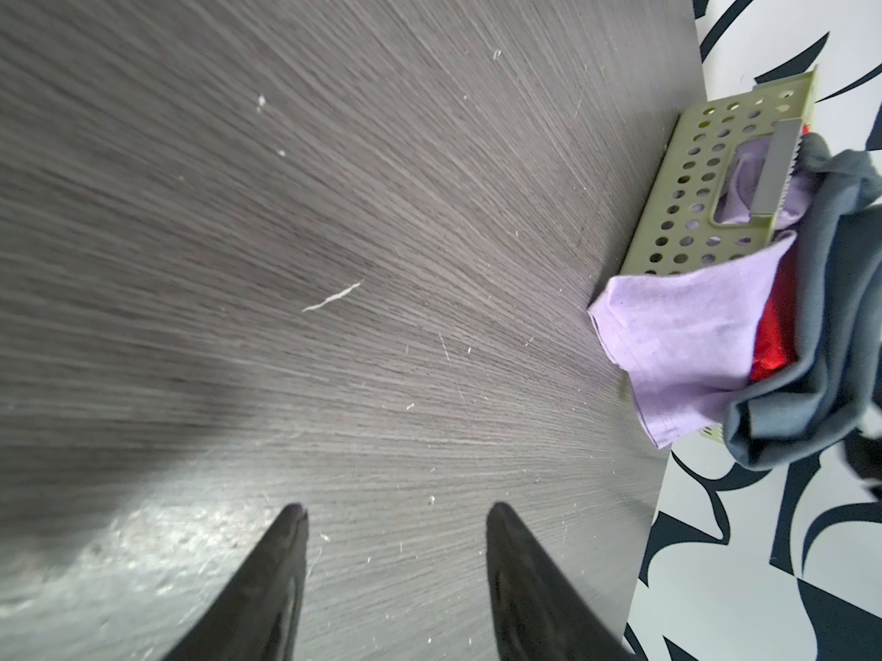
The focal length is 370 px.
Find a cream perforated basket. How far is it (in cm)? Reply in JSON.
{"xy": [679, 242], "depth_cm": 27.7}
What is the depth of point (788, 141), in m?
0.256
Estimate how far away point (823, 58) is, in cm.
36.7
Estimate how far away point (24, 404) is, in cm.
7.8
